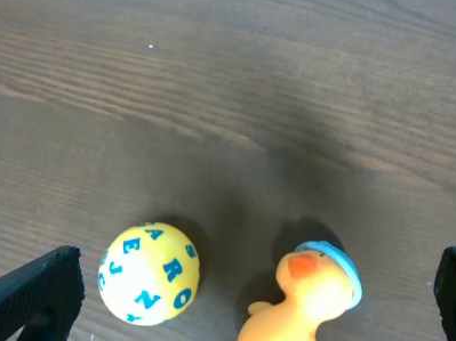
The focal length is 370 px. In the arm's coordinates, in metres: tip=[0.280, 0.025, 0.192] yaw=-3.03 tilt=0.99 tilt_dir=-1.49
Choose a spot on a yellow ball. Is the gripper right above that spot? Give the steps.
Yellow ball: pixel (151, 262)
Going straight down, the gripper lands at: (235, 324)
Error right in the picture ≈ -0.054 m
Error up in the picture ≈ 0.029 m
Picture right, in the arm's axes = (cos(yaw), sin(yaw)) = (cos(-3.03), sin(-3.03)) = (-0.994, -0.111)
Picture up, in the arm's axes = (-sin(yaw), cos(yaw)) = (0.111, -0.994)
Move = error right × picture right + error up × picture up = -0.054 × (-0.994, -0.111) + 0.029 × (0.111, -0.994) = (0.057, -0.023) m
Goal = tip + move = (0.280, 0.025) + (0.057, -0.023) = (0.337, 0.002) m
Distance to move = √(0.057² + (-0.023)²) = 0.061 m
Lined up (within 0.02 m)? 0.061 ≥ 0.02, so no
